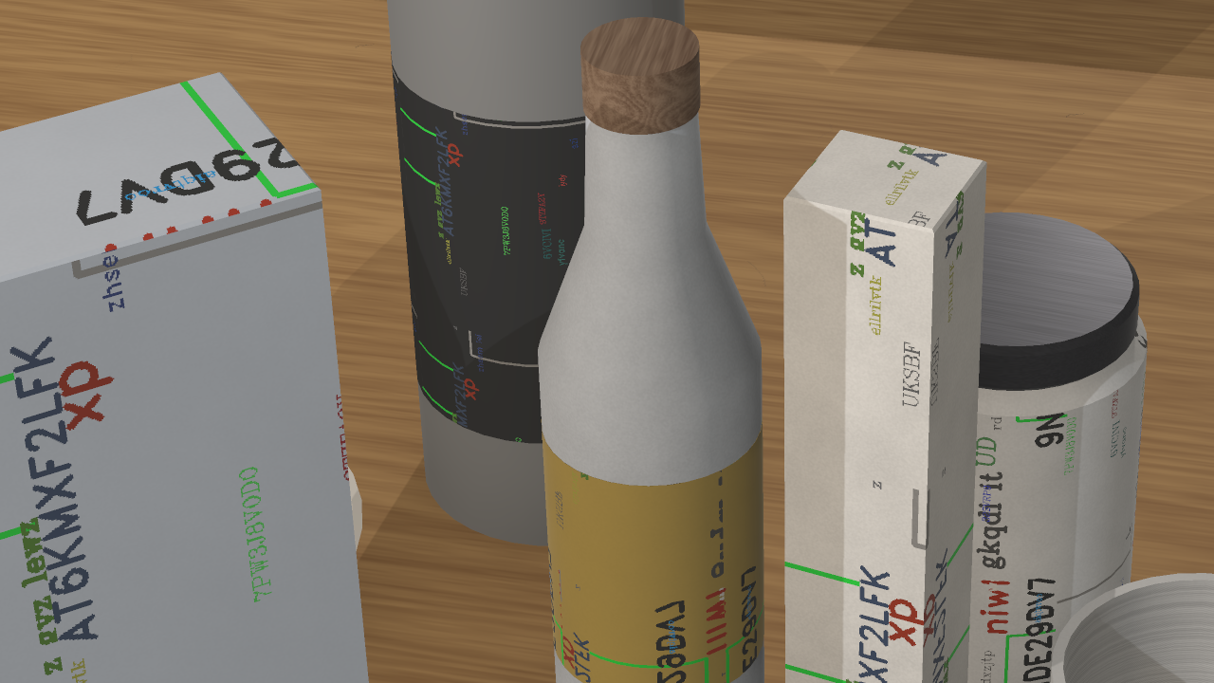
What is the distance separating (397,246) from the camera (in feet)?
3.892

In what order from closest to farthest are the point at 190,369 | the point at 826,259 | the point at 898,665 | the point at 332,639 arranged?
1. the point at 190,369
2. the point at 332,639
3. the point at 826,259
4. the point at 898,665

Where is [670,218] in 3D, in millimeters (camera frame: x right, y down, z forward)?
(16, -31, 845)

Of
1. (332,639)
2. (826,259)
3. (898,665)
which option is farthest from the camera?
(898,665)

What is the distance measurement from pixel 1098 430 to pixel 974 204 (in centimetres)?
10.8

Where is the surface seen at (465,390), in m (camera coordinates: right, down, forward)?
(-0.044, 0.015, 1.016)

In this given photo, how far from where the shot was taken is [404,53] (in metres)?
0.964

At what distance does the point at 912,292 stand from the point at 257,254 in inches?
8.67

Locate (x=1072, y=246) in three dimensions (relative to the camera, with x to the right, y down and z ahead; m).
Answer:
(0.133, -0.027, 0.944)

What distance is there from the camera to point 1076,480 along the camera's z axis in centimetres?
92.9

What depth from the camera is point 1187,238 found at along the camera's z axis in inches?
46.18

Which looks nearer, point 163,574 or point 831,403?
point 163,574

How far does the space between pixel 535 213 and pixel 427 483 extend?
134 mm

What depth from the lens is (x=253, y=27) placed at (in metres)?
1.323

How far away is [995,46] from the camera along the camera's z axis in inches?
50.79

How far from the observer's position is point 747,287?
1156 millimetres

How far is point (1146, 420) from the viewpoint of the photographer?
1084 mm

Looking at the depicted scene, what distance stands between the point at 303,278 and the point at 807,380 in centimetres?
22.0

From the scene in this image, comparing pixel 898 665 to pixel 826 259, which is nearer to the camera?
pixel 826 259

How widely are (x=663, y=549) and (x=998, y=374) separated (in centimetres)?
10.6

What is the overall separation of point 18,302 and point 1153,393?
0.538 metres

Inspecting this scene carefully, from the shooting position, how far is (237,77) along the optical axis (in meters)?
1.290
